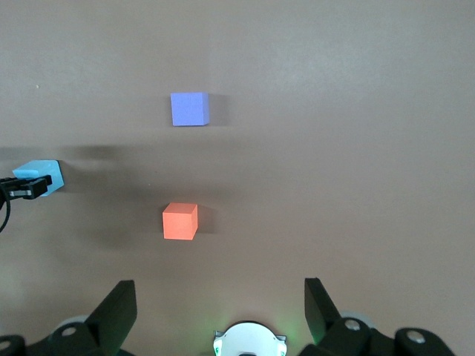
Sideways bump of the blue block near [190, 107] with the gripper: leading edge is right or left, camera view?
Left

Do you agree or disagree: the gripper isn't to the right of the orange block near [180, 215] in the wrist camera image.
Disagree

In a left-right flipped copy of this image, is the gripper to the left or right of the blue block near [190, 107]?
Left

